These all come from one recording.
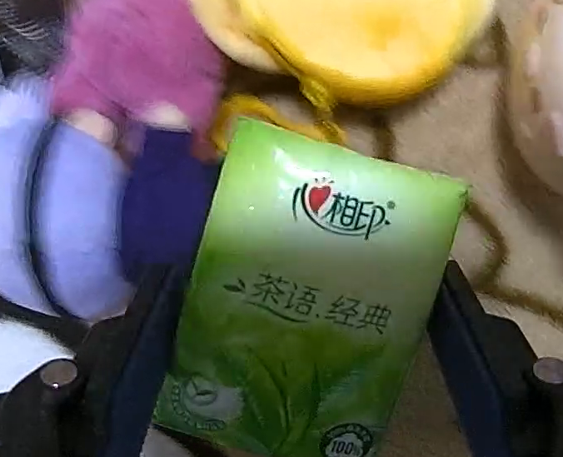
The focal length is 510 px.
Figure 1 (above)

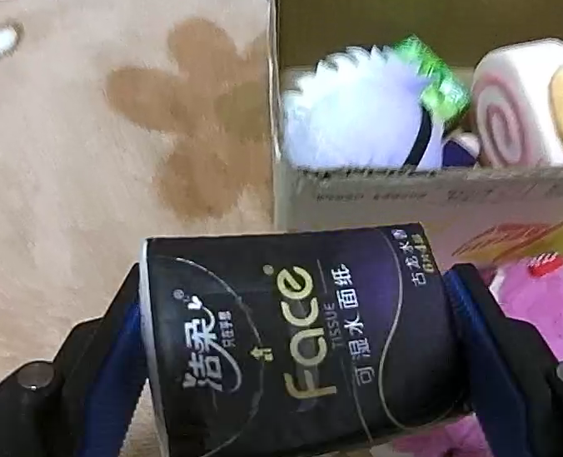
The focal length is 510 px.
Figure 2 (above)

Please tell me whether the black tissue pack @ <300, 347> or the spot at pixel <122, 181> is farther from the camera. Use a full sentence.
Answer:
Between the black tissue pack @ <300, 347> and the spot at pixel <122, 181>, the more distant from the lens is the spot at pixel <122, 181>.
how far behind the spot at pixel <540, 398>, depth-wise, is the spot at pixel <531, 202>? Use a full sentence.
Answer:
With the spot at pixel <540, 398> set to zero depth, the spot at pixel <531, 202> sits at 0.089 metres.
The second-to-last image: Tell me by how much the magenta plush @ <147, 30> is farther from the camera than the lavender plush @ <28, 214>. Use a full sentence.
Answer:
How much farther the magenta plush @ <147, 30> is than the lavender plush @ <28, 214> from the camera: 0.021 metres.
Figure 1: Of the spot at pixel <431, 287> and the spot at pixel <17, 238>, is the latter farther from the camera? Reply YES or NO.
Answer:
YES
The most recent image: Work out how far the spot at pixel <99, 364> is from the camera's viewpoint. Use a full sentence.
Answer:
The camera is separated from the spot at pixel <99, 364> by 0.085 metres.
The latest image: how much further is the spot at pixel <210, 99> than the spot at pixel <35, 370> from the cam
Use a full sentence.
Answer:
Measured from the camera, the spot at pixel <210, 99> sits behind the spot at pixel <35, 370> by 0.205 metres.
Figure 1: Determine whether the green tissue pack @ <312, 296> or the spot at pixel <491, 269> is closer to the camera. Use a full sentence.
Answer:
The green tissue pack @ <312, 296> and the spot at pixel <491, 269> differ in depth, and the closer of them is the green tissue pack @ <312, 296>.
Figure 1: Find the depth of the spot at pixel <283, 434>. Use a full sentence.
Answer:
Along the camera's viewing axis, the spot at pixel <283, 434> is 0.106 metres out.
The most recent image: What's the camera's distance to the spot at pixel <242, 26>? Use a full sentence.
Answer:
The distance between the lens and the spot at pixel <242, 26> is 0.315 metres.
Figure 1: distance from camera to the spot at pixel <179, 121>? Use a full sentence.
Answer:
The range from the camera to the spot at pixel <179, 121> is 0.148 metres.
